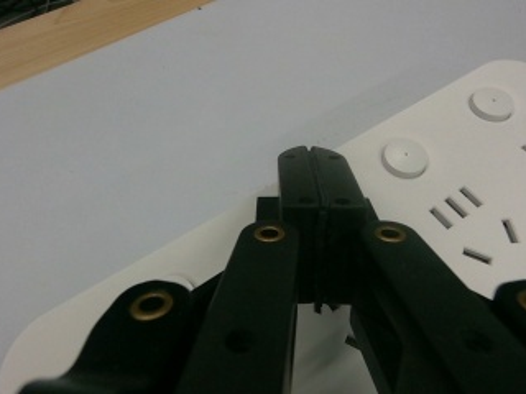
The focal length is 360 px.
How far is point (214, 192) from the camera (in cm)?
15.2
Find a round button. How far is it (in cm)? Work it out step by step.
Pixel: (490, 102)
Opposite edges: (469, 104), (513, 104)
Size in pixels = 513 − 469 = 44 px
True size ≈ 1.6 cm
Distance = focal length × true size / size in pixels = 360 × 1.6 / 44 = 13.1 cm
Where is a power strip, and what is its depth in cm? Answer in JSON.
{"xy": [495, 168], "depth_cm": 11.5}
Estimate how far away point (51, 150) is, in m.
0.17
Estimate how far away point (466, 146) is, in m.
0.12
